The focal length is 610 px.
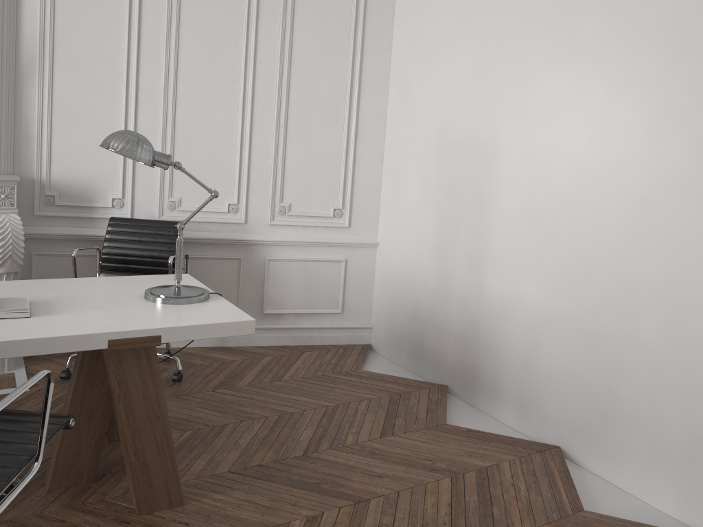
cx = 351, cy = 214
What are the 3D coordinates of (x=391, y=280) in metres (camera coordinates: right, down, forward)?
(0.29, 0.48, 4.40)

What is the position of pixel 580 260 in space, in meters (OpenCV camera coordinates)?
(1.14, 0.23, 3.03)

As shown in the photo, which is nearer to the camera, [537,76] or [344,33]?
[537,76]

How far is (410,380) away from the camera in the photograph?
154 inches

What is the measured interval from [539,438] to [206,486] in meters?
1.76

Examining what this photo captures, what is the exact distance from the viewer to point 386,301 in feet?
14.6

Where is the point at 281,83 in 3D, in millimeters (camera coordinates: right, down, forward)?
(-492, -915, 4242)

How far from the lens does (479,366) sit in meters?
3.62

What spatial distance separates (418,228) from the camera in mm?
4146

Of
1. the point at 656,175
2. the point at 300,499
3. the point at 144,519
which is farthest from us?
the point at 656,175

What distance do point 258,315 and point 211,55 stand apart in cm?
185

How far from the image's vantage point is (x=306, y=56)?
4.28m

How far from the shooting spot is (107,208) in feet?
13.2

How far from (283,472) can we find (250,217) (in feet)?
6.59

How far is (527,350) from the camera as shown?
331 cm

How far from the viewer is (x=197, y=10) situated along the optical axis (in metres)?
4.05

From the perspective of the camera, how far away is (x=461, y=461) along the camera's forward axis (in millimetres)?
2888

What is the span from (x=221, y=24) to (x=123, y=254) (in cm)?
166

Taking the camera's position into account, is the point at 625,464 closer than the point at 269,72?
Yes

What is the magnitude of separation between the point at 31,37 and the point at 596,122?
11.1 feet

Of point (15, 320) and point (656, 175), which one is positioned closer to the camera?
point (15, 320)

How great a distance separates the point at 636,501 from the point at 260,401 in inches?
76.2

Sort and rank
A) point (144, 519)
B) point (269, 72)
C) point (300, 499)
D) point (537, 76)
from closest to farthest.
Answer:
point (144, 519)
point (300, 499)
point (537, 76)
point (269, 72)
